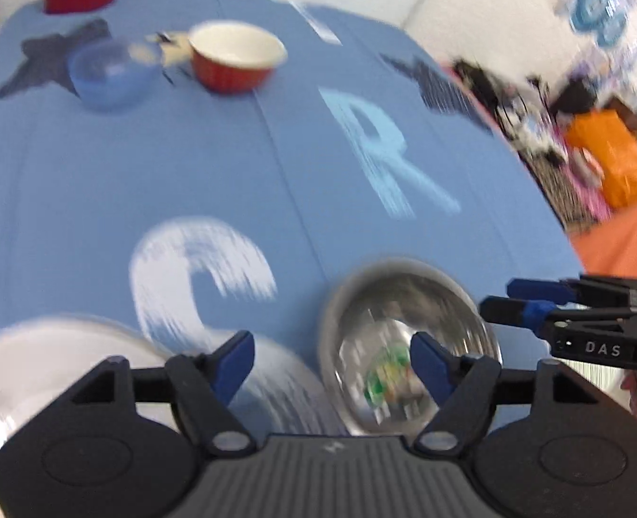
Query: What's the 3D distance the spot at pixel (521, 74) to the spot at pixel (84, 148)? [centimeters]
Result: 131.8cm.
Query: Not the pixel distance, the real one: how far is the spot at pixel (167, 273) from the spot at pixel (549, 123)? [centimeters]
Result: 115.5cm.
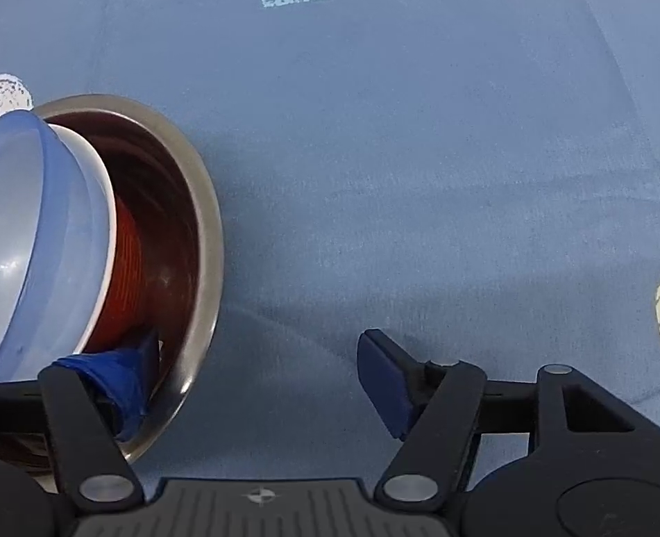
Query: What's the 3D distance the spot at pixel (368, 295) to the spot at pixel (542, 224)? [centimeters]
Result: 6.7cm.
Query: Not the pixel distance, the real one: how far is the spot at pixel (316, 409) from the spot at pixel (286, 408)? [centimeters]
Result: 1.0cm.
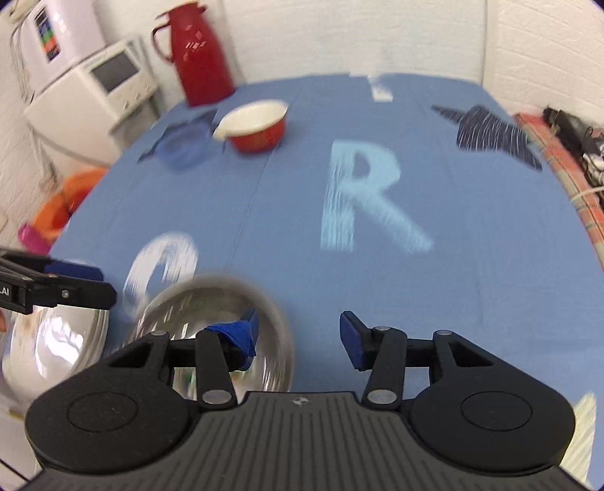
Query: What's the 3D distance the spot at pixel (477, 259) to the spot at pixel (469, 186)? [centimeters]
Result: 11.4cm.
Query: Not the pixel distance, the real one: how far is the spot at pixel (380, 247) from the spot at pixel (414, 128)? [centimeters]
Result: 25.6cm.
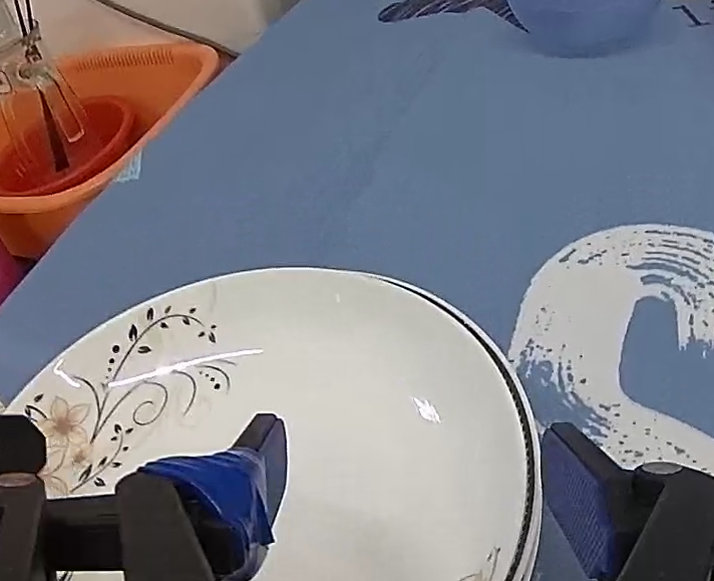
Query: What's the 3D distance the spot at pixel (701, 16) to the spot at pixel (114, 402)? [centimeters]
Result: 38.7cm.
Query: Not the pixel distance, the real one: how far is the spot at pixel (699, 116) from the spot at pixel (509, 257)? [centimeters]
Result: 12.7cm.
